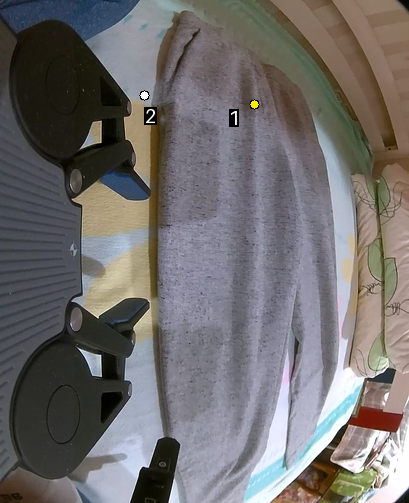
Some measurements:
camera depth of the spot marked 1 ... 253 millimeters
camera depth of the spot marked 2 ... 187 millimeters
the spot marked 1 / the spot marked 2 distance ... 142 millimeters
